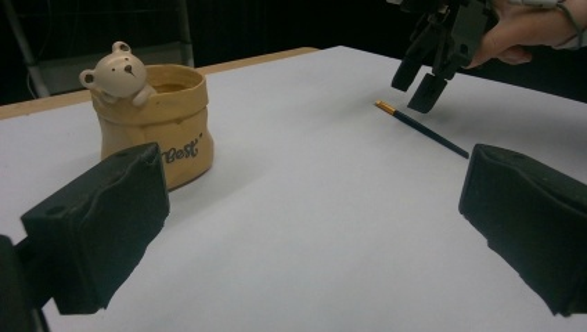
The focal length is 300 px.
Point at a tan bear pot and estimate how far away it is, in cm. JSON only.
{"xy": [151, 118], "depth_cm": 19.4}
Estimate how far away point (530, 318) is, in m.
0.160
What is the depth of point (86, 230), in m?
0.059
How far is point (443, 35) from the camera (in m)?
0.305
